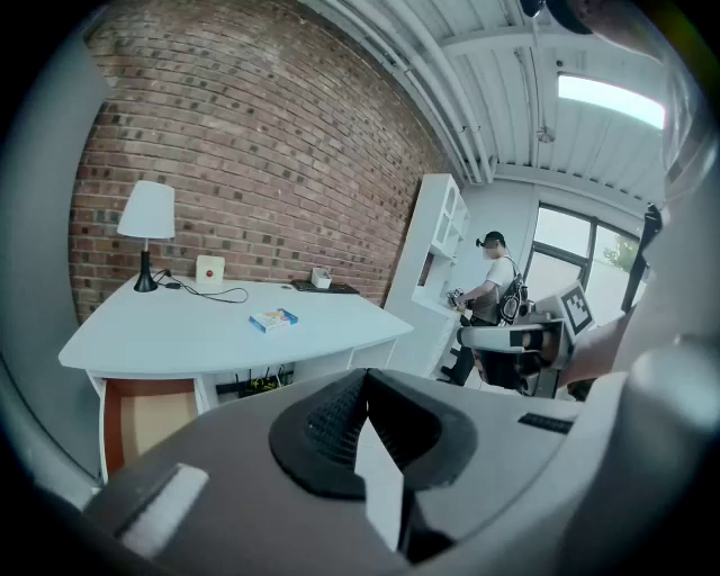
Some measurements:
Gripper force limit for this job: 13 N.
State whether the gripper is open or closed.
Closed, or nearly so
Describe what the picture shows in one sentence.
A fisheye view past a dark gripper shows a white desk with a lamp and a few small items against a brick wall, with a person in a cap standing near a white cabinet by the windows.
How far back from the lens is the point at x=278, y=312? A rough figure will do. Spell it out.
Two feet.
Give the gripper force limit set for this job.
13 N
